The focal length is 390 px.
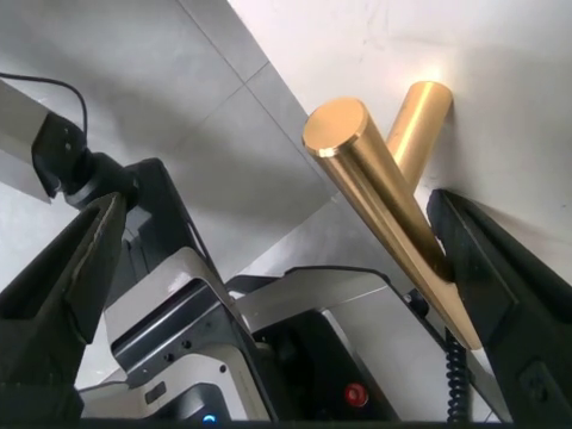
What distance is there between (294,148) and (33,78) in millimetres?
463

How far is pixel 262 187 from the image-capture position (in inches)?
32.31

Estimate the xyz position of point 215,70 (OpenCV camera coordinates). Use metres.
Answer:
(-0.115, -0.231, 0.615)

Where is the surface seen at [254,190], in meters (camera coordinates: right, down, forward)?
(-0.068, -0.052, 0.818)

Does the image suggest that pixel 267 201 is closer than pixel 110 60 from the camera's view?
No

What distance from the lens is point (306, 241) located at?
2.982 feet

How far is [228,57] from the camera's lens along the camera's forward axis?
61.0 cm

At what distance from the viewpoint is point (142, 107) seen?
61.3cm

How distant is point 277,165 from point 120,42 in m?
0.368

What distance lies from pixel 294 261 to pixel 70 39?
0.620 meters

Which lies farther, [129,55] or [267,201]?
[267,201]

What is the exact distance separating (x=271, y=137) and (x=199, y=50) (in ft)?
0.711

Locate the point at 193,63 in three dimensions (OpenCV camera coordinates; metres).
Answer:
(-0.145, -0.236, 0.595)

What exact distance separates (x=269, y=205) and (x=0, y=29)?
561mm

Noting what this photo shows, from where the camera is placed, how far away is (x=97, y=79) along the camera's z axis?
55.8 cm

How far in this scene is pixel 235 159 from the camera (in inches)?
29.53

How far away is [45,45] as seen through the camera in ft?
1.670

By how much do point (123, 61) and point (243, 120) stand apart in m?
0.226

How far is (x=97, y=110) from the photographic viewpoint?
59.0 centimetres

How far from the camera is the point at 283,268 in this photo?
3.022ft
